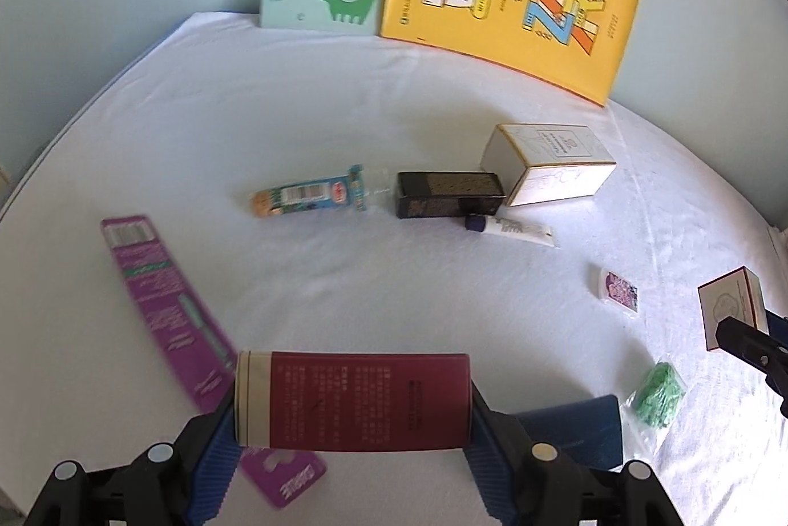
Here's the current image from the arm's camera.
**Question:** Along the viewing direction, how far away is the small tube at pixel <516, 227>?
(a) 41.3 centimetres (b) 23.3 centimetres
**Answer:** (b) 23.3 centimetres

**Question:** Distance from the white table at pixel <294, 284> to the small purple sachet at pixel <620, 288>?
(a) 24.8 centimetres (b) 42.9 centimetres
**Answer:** (a) 24.8 centimetres

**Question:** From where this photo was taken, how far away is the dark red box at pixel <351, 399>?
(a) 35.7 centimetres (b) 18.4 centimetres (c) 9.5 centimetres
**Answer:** (c) 9.5 centimetres

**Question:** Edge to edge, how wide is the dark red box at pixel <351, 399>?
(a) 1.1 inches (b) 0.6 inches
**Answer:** (a) 1.1 inches

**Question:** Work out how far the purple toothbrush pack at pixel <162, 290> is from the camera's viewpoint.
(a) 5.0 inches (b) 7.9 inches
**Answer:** (b) 7.9 inches

